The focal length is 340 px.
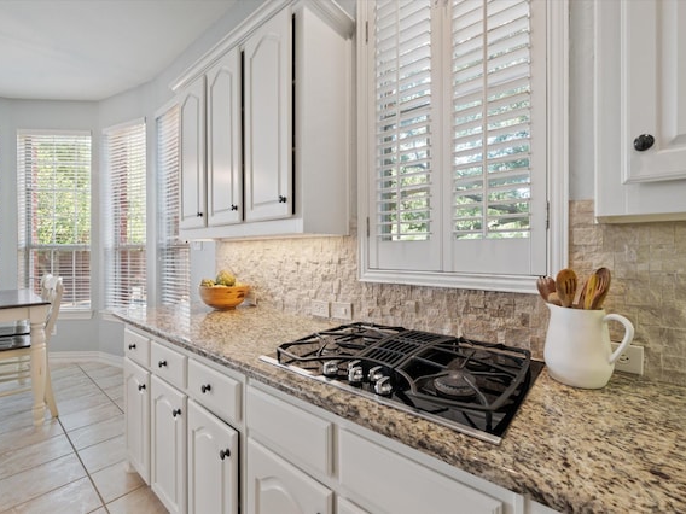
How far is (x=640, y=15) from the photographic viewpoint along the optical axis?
693 millimetres

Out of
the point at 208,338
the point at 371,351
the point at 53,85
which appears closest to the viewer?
the point at 371,351

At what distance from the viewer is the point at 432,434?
660 millimetres

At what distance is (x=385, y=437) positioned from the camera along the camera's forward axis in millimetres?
745

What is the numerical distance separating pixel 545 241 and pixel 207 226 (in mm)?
1763

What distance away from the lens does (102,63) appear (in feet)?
10.6

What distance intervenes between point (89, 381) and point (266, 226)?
9.89 ft

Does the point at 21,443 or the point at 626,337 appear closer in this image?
the point at 626,337

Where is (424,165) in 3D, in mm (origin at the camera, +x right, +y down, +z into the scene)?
(331, -368, 1356)

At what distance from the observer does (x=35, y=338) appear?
2608 mm

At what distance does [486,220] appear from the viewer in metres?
1.18

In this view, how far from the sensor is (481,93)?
119cm

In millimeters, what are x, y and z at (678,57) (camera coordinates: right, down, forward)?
(678, -404, 654)

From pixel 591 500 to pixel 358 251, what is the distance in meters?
1.22

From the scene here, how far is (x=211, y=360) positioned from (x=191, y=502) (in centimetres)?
64

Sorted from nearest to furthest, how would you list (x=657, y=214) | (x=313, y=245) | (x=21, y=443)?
1. (x=657, y=214)
2. (x=313, y=245)
3. (x=21, y=443)

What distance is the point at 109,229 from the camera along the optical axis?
3.93m

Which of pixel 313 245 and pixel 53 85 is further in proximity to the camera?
pixel 53 85

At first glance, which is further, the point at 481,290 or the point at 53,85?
the point at 53,85

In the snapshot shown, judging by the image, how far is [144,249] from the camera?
11.9 feet

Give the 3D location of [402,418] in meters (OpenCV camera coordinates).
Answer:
(0.13, 0.34, 0.72)

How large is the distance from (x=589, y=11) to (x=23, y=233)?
5.24 metres

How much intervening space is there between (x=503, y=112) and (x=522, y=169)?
21 cm
